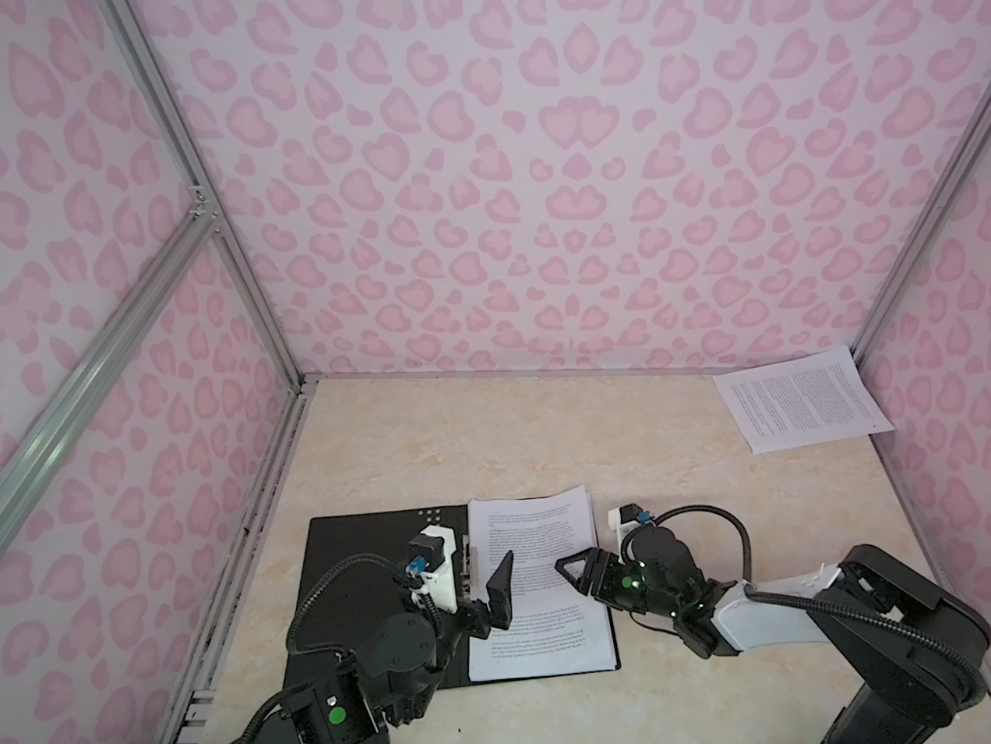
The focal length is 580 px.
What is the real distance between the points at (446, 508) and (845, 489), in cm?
71.7
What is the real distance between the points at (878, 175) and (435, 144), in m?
0.712
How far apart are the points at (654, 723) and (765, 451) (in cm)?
54.2
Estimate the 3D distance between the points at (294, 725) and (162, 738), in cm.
47.2
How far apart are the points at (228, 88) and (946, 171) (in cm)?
110.7
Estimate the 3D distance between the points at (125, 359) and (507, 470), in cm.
60.0
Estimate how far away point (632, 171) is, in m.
0.950
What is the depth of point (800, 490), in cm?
105.0
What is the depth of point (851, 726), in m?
0.594
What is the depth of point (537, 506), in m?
1.015
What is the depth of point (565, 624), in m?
0.881
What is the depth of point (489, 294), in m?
1.124
